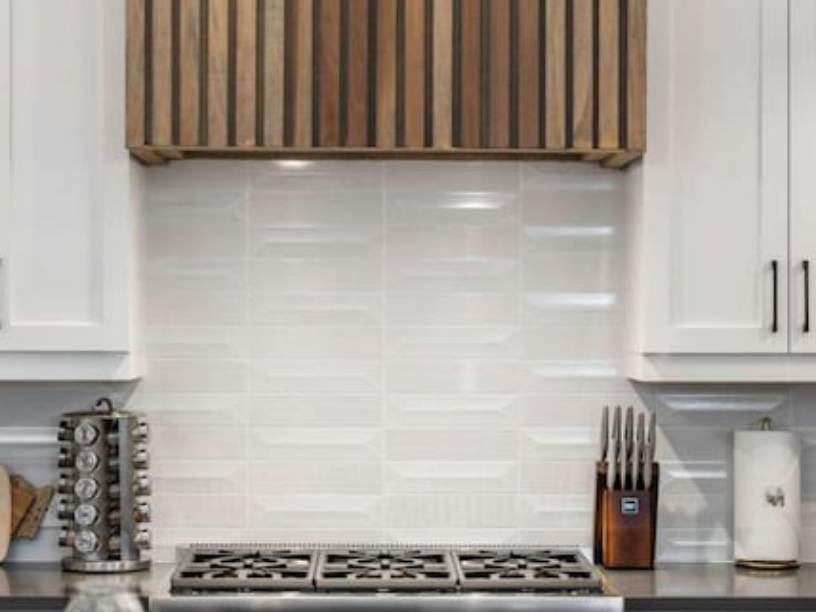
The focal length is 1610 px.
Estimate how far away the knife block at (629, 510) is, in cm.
379.5
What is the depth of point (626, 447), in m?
3.867
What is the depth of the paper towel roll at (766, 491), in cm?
380.7
